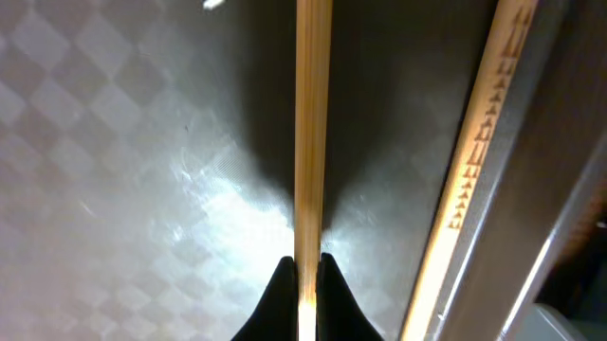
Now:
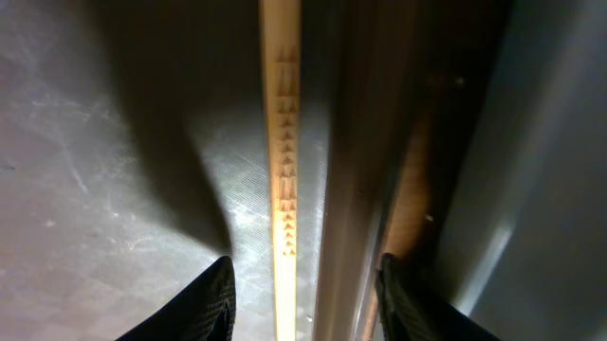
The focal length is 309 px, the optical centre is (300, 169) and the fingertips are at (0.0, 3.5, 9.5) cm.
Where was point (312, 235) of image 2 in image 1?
[481, 210]
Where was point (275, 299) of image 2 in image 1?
[417, 287]
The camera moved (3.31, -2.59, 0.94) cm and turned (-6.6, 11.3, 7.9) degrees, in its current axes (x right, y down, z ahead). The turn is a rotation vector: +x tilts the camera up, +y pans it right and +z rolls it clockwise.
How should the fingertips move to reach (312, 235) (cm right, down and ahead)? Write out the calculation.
Match in image 1: (481, 210)
Lens distortion: small
Corrected for the turn = (481, 210) rotated by (6.6, -11.3, -7.9) degrees = (407, 153)
Shift in x = 407 - 312 = 95 px
Pixels from centre = 407 - 300 = 107 px
Depth = (focal length · move right - pixels from centre · move ahead) / shift = (309 · 3.31 - 107 · 0.94) / 95 = (1022.79 - 100.58) / 95 = 922.21 / 95 = 9.7 cm
Right of the camera = (x - centre x) · depth / focal length = (312 - 300) · 9.7 / 309 = 0.4 cm
Down from the camera = (y - centre y) · depth / focal length = (235 - 169) · 9.7 / 309 = 2.1 cm
From the fingertips = (right, down, depth) - fingertips = (0.4, 2.1, 9.7) - (0.0, 3.5, 9.5) = (0.4, -1.4, 0.2) cm
Would closing now pinch that exact spot? maybe
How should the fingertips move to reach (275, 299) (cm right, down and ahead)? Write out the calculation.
Match in image 1: (417, 287)
Lens distortion: small
Corrected for the turn = (417, 287) rotated by (6.6, -11.3, -7.9) degrees = (360, 231)
Shift in x = 360 - 275 = 85 px
Pixels from centre = 360 - 300 = 60 px
Depth = (focal length · move right - pixels from centre · move ahead) / shift = (309 · 3.31 - 60 · 0.94) / 85 = (1022.79 - 56.4) / 85 = 966.39 / 85 = 11.4 cm
Right of the camera = (x - centre x) · depth / focal length = (275 - 300) · 11.4 / 309 = -0.9 cm
Down from the camera = (y - centre y) · depth / focal length = (299 - 169) · 11.4 / 309 = 4.8 cm
From the fingertips = (right, down, depth) - fingertips = (-0.9, 4.8, 11.4) - (0.0, 3.5, 9.5) = (-0.9, 1.3, 1.9) cm
Would closing now pinch that exact spot? no
